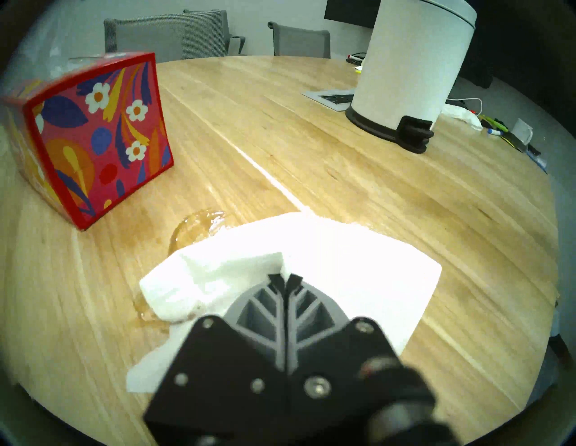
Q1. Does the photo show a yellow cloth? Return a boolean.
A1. false

Q2. Locate the spill and estimate the distance from the camera (inches). If something is missing from the image, reply absent.
A2. (193, 228), 7.3 inches

Q3. Less than 20 inches between the lens and the spot at pixel (288, 199)? Return a boolean.
A3. true

